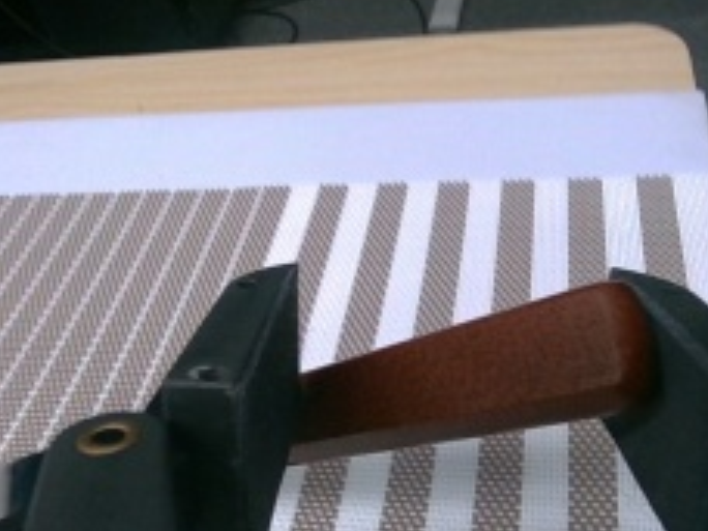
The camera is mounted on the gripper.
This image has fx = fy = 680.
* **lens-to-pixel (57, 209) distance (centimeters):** 28
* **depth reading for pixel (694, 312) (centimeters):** 8
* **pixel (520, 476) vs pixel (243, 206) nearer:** pixel (520, 476)
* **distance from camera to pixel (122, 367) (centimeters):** 22
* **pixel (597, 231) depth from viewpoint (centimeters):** 22
